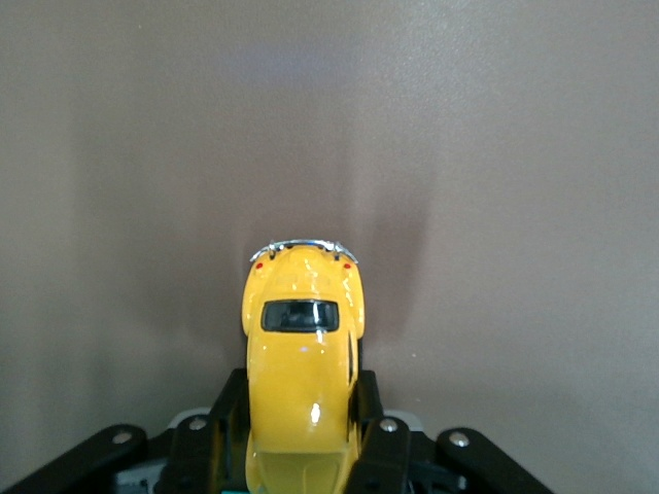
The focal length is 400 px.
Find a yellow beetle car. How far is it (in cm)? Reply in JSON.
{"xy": [303, 298], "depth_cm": 13.7}
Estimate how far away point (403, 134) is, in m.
0.157
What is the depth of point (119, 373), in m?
0.170
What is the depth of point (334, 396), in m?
0.134
